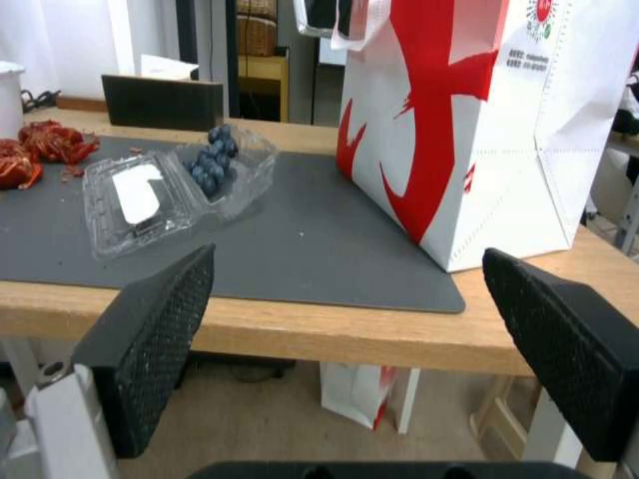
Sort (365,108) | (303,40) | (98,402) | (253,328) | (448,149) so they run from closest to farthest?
(98,402), (253,328), (448,149), (365,108), (303,40)

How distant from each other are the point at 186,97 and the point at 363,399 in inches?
34.05

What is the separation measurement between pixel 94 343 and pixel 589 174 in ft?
1.558

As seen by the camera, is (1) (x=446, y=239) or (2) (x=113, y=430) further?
(1) (x=446, y=239)

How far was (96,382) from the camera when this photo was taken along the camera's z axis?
0.067m

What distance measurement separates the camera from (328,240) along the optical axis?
372 mm

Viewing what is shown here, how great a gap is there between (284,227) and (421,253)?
0.522ft

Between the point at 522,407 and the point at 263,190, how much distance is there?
49.50 inches

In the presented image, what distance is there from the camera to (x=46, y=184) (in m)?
0.429

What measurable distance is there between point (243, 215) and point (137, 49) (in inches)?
26.91

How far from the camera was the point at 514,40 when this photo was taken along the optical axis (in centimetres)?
27.0

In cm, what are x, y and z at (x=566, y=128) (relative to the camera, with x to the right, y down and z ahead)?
(25.7, -9.0, 33.4)

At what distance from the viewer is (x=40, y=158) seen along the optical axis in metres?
0.489

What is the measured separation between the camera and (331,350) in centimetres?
26.2

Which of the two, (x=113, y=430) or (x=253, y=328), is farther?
(x=253, y=328)

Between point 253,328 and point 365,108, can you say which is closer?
point 253,328

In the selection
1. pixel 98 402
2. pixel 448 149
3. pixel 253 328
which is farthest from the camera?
pixel 448 149

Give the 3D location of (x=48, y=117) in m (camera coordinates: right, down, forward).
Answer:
(-0.608, -0.213, 0.722)

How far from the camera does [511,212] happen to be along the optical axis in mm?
341

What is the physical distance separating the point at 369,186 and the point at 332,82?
2.472 meters

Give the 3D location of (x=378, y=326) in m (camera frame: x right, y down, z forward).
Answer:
(0.048, 0.052, 0.267)

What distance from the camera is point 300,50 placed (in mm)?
2706

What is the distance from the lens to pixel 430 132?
1.083 ft
